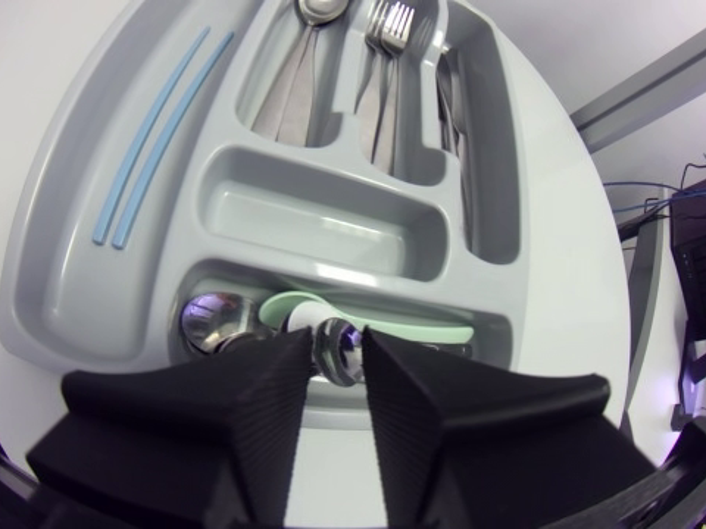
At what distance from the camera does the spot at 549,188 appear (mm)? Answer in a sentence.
Looking through the camera, the spot at 549,188 is about 306 mm away.
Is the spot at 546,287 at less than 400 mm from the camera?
yep
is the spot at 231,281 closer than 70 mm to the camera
nope
